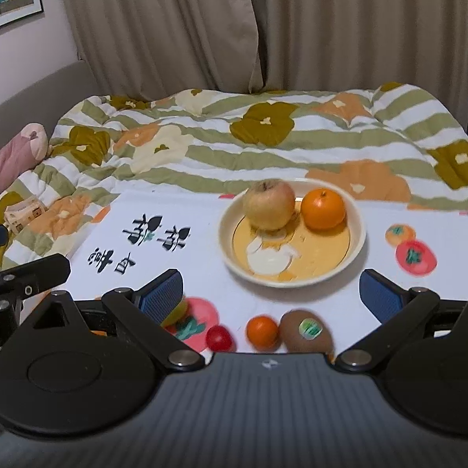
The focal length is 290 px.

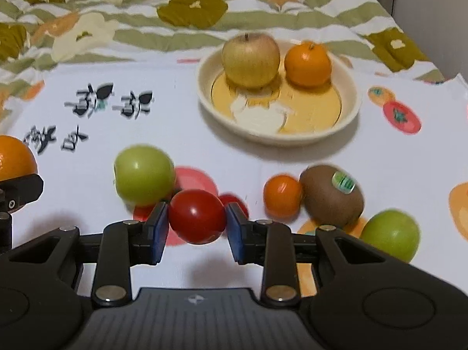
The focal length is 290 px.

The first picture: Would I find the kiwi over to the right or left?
Right
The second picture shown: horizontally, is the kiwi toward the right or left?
Right
